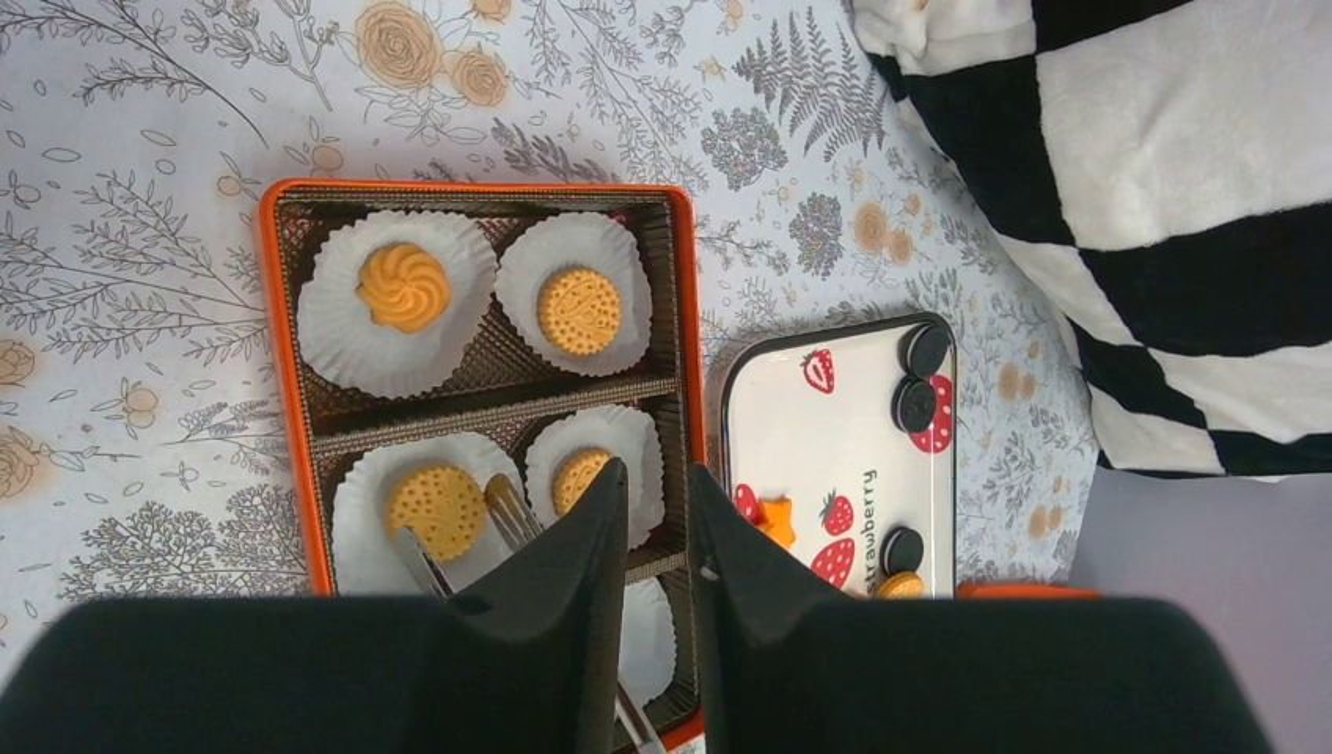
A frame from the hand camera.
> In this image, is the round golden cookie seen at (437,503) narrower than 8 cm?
yes
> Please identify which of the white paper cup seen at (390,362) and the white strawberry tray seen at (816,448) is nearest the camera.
the white paper cup
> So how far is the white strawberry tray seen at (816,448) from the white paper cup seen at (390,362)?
approx. 31.7 cm
